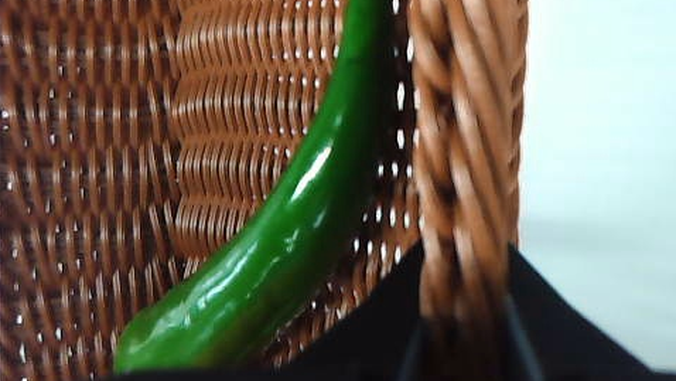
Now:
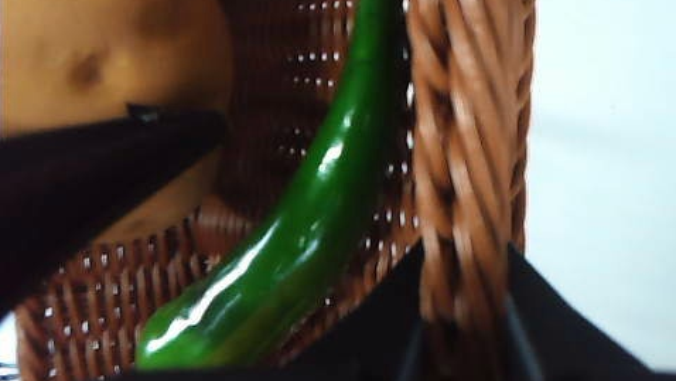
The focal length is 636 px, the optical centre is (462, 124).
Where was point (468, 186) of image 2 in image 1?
moved
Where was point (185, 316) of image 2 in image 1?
moved
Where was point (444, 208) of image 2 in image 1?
moved
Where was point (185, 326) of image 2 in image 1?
moved
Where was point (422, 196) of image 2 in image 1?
moved
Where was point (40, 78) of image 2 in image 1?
out of view
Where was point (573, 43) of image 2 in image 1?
hidden
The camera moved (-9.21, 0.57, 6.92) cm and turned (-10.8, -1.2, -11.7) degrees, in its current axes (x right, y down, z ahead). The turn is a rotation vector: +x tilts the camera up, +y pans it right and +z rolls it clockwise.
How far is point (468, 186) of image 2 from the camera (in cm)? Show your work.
Same point in image 1: it moved, so can't triangulate
Depth by eye ≈ 9.9 cm
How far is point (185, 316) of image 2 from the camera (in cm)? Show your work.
Same point in image 1: it moved, so can't triangulate
Depth by eye ≈ 15.9 cm
